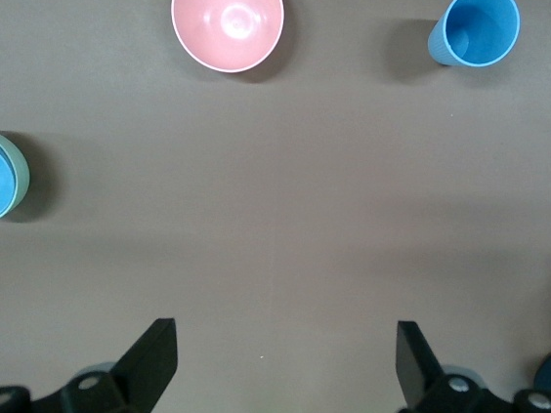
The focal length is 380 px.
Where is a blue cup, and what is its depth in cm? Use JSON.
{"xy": [476, 26], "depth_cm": 48.0}
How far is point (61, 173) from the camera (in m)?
0.553
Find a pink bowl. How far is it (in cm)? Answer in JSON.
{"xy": [227, 13], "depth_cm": 49.7}
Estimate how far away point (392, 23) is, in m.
0.507
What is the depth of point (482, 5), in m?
0.436
